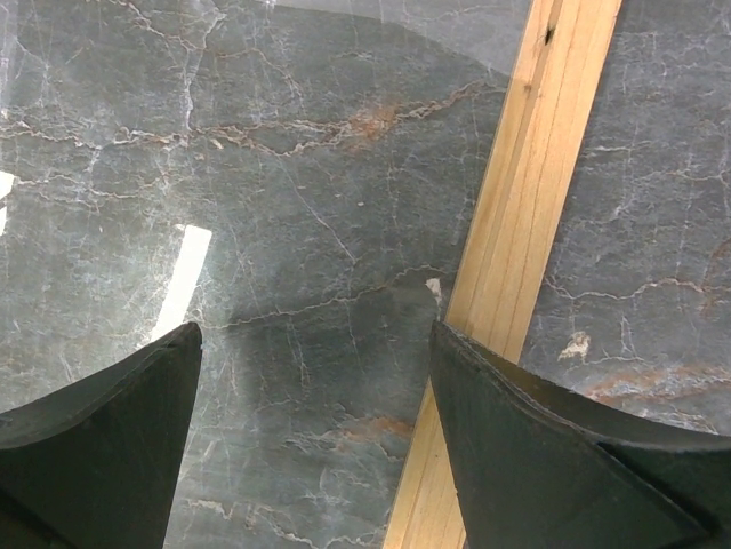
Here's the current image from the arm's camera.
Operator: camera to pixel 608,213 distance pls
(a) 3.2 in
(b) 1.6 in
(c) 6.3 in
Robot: c
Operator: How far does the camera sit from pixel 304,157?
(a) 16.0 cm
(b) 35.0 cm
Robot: a
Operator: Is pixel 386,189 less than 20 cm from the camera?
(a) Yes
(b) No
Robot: a
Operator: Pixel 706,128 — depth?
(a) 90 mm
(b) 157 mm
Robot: b
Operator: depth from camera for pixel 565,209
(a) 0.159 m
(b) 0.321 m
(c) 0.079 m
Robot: a
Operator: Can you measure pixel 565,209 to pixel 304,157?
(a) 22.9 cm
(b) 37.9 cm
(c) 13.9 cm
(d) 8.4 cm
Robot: d
